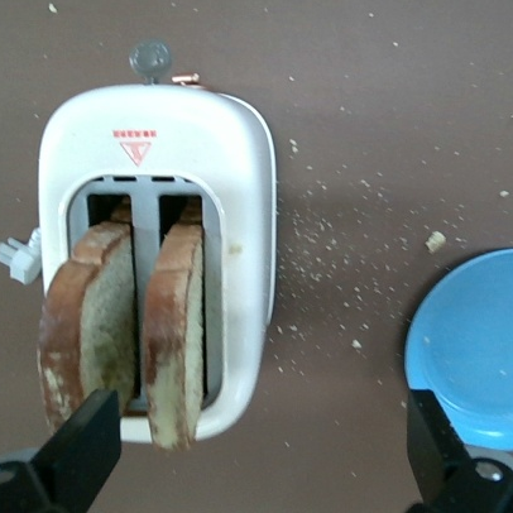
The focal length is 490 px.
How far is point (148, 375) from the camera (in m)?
0.221
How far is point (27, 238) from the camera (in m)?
0.447
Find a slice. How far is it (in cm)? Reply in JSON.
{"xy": [175, 292], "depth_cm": 22.4}
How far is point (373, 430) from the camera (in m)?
0.486
